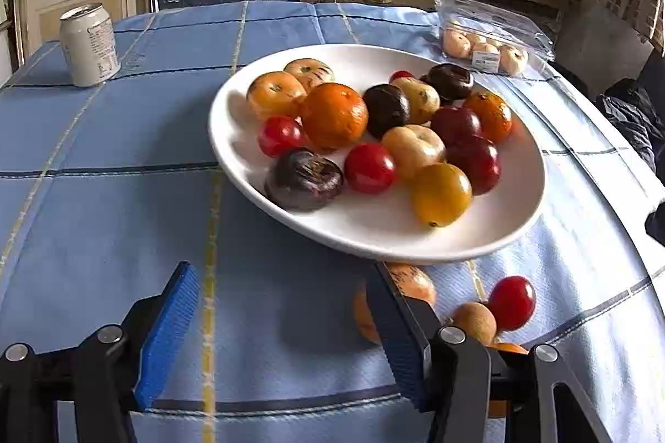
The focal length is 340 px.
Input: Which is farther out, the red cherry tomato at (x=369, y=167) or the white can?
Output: the white can
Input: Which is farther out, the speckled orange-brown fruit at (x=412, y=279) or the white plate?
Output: the white plate
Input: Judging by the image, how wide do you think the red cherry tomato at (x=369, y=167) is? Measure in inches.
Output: about 1.2 inches
